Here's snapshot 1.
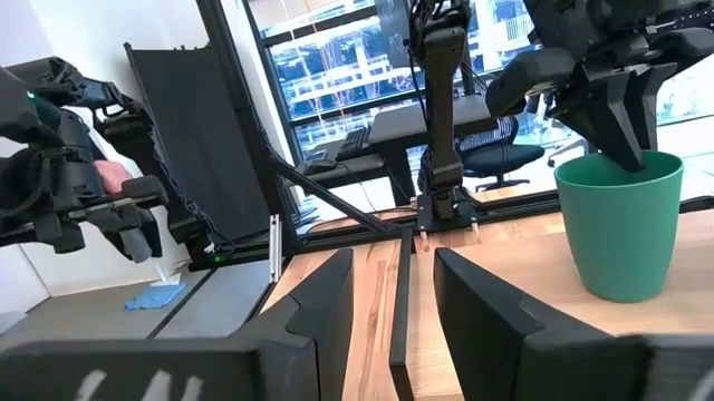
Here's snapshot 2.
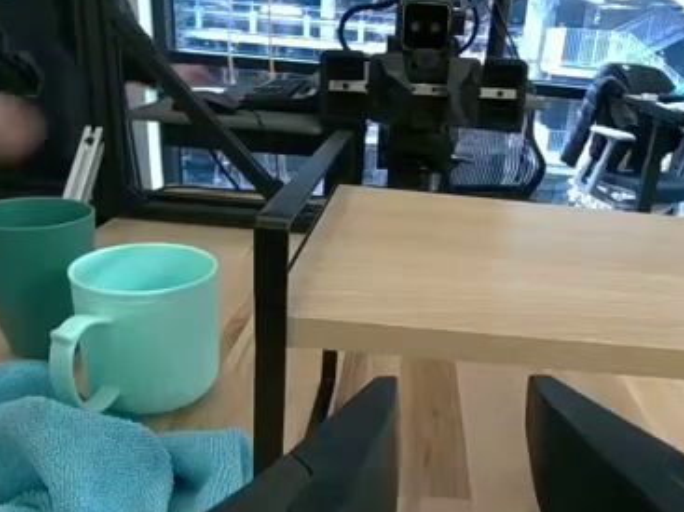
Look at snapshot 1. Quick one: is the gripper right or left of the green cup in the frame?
Left
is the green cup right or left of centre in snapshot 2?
Left
